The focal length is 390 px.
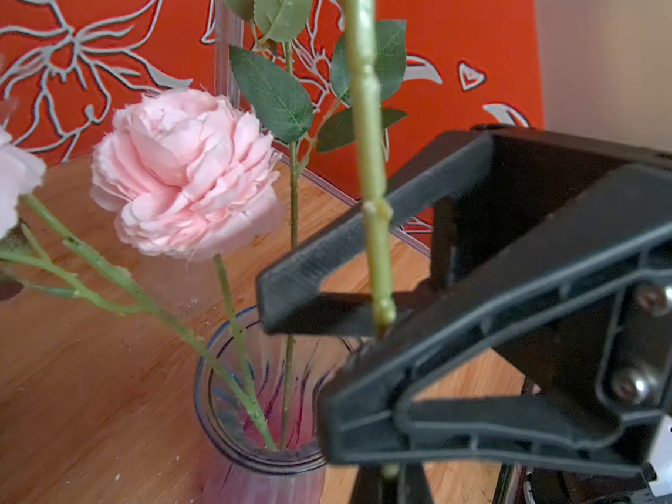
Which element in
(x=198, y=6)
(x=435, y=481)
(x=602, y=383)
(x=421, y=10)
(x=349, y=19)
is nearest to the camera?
(x=349, y=19)

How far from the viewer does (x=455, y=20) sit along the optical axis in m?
0.527

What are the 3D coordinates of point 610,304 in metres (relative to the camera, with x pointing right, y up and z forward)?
(0.060, -0.011, 0.079)

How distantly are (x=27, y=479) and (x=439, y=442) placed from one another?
424mm

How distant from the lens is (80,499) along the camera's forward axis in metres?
0.367

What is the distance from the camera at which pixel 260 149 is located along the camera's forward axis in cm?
17.4

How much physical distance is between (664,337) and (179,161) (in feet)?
0.532

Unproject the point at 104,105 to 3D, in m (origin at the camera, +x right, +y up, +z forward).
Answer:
(-0.348, 0.211, 0.653)

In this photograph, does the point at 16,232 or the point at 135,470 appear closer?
the point at 16,232

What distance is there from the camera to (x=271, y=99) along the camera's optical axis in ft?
0.737

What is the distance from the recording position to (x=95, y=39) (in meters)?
0.596

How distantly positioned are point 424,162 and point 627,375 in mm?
70

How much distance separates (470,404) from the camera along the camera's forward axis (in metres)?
0.082

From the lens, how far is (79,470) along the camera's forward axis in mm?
381

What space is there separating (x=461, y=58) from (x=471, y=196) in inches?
20.21

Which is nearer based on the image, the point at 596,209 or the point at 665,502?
the point at 596,209

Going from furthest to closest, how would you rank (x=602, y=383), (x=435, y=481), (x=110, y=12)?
(x=110, y=12) → (x=435, y=481) → (x=602, y=383)

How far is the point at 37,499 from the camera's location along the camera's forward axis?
1.192 feet

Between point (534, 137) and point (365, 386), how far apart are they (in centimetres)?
8.1

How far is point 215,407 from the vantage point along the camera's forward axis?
0.223m

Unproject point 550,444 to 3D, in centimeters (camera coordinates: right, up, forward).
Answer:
(4.9, -4.1, 8.4)

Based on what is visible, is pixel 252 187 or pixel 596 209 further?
pixel 252 187

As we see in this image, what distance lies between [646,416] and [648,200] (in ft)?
0.159
